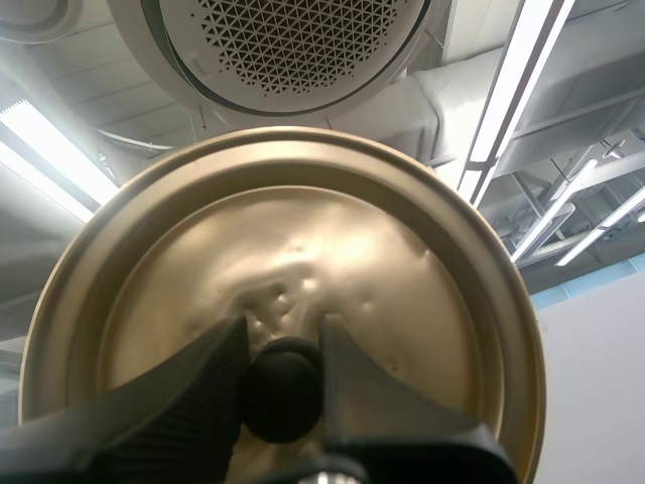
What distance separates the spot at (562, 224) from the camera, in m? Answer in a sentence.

It's roughly 4.64 meters from the lens.

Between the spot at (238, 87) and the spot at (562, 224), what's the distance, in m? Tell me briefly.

Estimated: 4.72 meters.

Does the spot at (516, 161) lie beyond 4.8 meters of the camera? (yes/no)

no

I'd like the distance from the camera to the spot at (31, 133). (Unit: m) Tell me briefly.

Approximately 1.19 meters.

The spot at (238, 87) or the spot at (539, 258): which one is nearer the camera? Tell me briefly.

The spot at (238, 87).

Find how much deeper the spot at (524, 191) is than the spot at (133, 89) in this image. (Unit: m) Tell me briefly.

2.37 meters.

